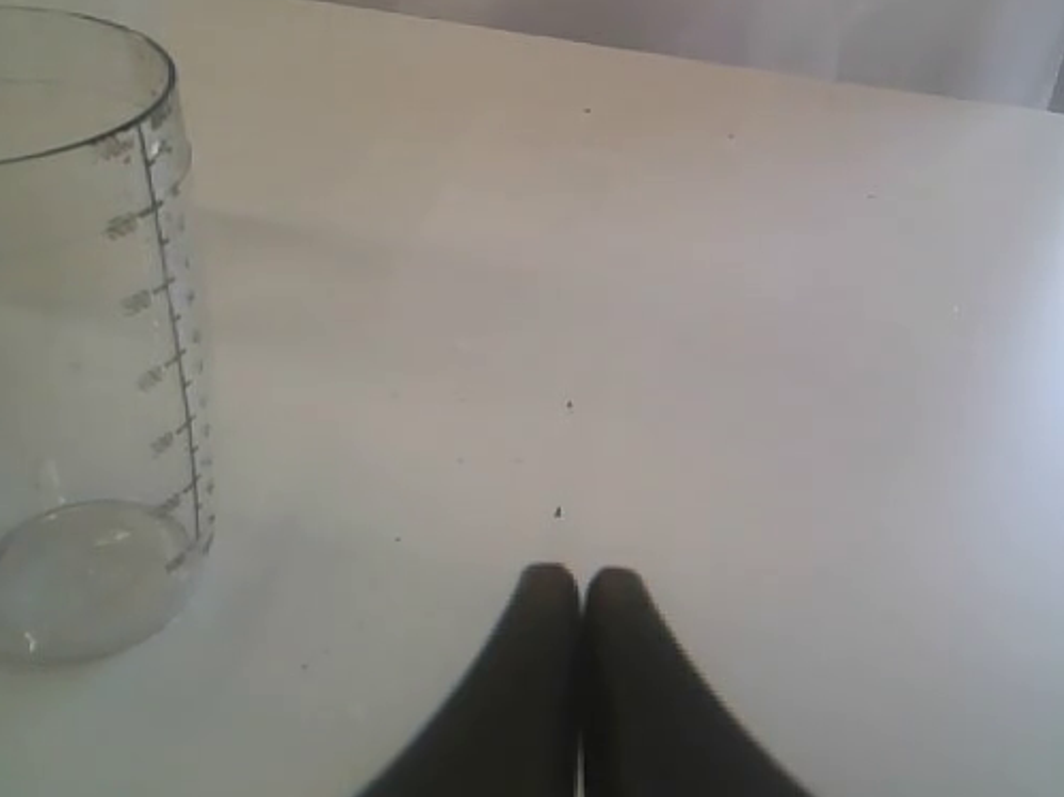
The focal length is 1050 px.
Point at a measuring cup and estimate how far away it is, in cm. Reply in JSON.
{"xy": [50, 397], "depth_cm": 21.5}
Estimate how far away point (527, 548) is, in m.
0.302
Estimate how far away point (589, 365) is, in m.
0.380
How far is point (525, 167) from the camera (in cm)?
51.4
